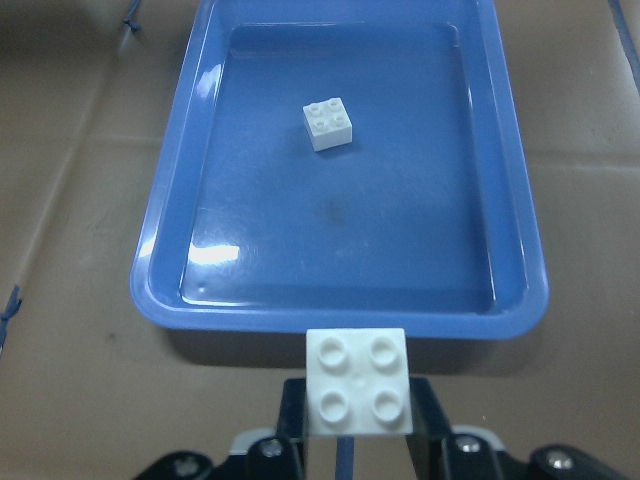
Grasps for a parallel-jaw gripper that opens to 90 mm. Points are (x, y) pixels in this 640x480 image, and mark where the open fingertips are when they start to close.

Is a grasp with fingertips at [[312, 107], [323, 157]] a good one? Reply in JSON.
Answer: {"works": true}

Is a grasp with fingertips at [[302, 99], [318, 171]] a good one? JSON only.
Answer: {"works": true}

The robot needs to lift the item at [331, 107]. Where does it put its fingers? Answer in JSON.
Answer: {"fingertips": [[295, 137], [358, 121]]}

